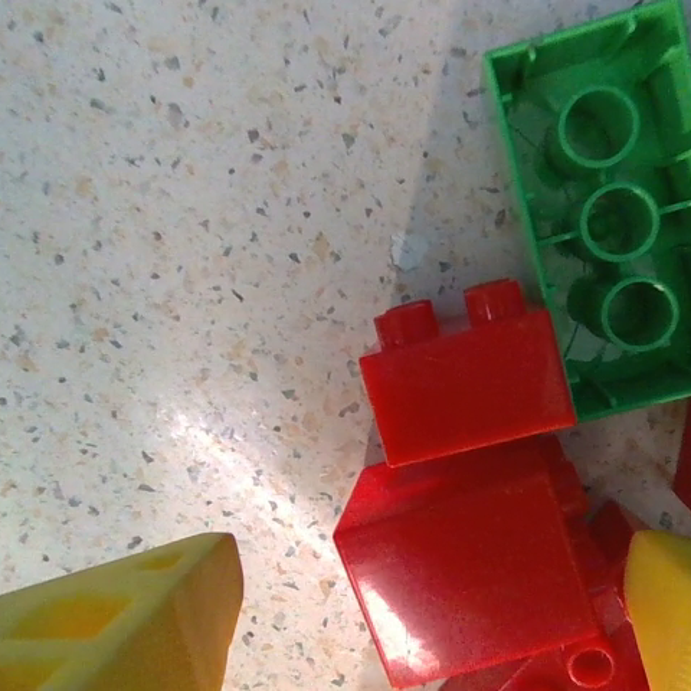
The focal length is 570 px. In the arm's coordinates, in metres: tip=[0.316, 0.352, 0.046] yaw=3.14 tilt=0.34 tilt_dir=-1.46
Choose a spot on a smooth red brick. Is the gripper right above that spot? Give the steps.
Smooth red brick: at (465, 575)
Spot straight below the gripper: (432, 555)
Gap right in the image ≈ 0.005 m
Gap up in the image ≈ -0.004 m
Image right, in the arm's axes = (cos(yaw), sin(yaw)) = (cos(3.14), sin(3.14)) = (-1.000, 0.002)
Image up, in the arm's axes = (-sin(yaw), cos(yaw)) = (-0.002, -1.000)
Move = gap right · image right + gap up · image up = 0.005 · (-1.000, 0.002) + (-0.004) · (-0.002, -1.000) = (-0.005, 0.004) m
Target = tip + move = (0.316, 0.352) + (-0.005, 0.004) = (0.311, 0.356) m
Length of the move = √((-0.005)² + 0.004²) = 0.006 m
Lined up (within 0.02 m)? 0.006 < 0.02, so yes
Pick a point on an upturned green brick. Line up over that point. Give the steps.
Upturned green brick: at (618, 216)
Spot straight below the gripper: (432, 555)
Gap right in the image ≈ 0.034 m
Gap up in the image ≈ 0.057 m
Image right, in the arm's axes = (cos(yaw), sin(yaw)) = (cos(3.14), sin(3.14)) = (-1.000, 0.002)
Image up, in the arm's axes = (-sin(yaw), cos(yaw)) = (-0.002, -1.000)
Move = gap right · image right + gap up · image up = 0.034 · (-1.000, 0.002) + 0.057 · (-0.002, -1.000) = (-0.034, -0.057) m
Target = tip + move = (0.316, 0.352) + (-0.034, -0.057) = (0.282, 0.295) m
Length of the move = √((-0.034)² + (-0.057)²) = 0.066 m
Lined up before moving (within 0.02 m)? 0.066 ≥ 0.02, so no
